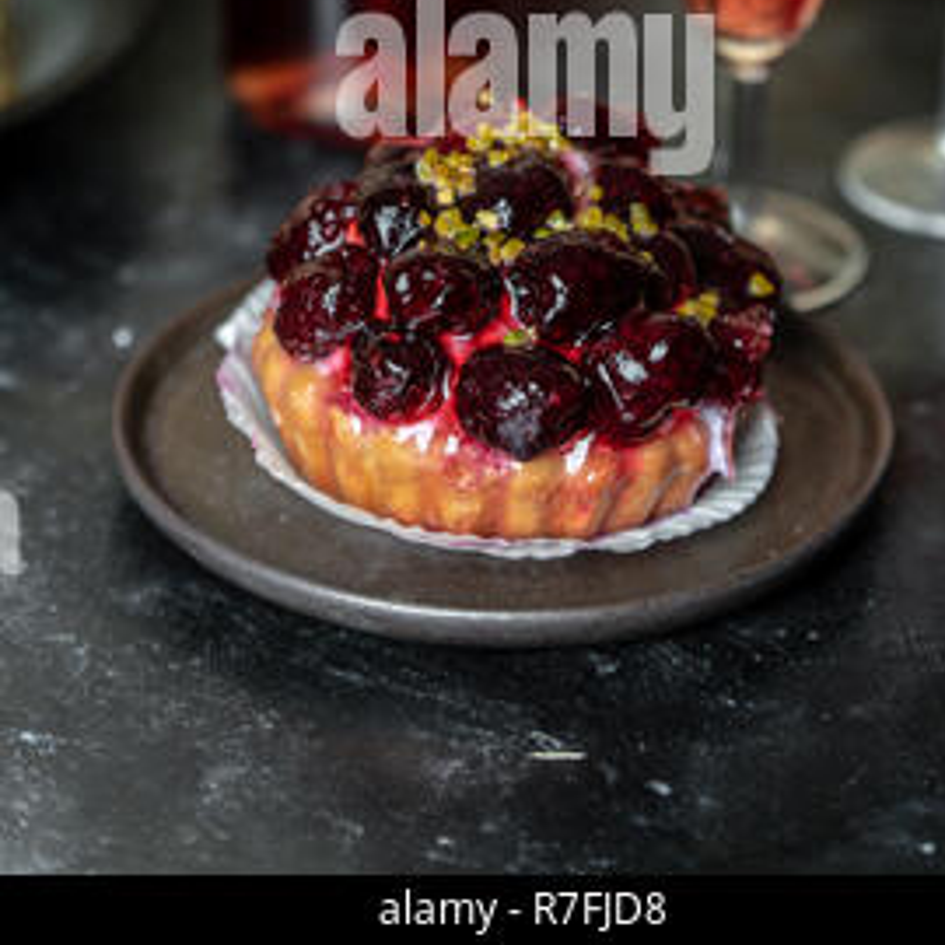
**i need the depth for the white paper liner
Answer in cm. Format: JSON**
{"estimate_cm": 84.3}

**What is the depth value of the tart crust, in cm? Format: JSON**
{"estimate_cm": 83.3}

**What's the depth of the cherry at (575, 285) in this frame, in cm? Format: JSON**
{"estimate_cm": 83.2}

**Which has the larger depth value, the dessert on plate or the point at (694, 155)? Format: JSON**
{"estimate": "point at (694, 155)"}

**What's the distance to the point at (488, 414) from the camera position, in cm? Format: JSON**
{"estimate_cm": 82.6}

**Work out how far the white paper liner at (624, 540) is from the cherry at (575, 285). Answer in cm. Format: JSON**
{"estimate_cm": 5.4}

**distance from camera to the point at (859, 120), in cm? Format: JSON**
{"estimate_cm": 109.7}

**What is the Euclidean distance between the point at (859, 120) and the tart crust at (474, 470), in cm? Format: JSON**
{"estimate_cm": 29.1}

